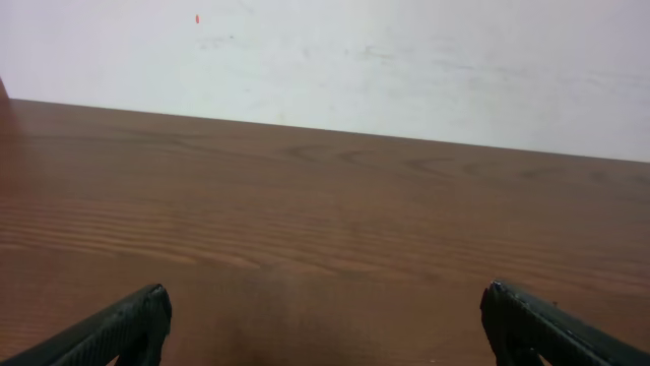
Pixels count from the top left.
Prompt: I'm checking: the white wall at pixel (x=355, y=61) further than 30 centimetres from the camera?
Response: yes

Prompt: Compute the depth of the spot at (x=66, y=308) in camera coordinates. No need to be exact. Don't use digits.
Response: twenty-six centimetres

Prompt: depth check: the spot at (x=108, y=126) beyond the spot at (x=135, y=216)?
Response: yes

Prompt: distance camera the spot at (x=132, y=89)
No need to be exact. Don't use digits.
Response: fifty-eight centimetres

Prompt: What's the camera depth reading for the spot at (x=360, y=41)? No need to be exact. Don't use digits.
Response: fifty-four centimetres

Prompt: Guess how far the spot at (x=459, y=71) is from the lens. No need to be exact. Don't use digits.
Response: fifty-six centimetres

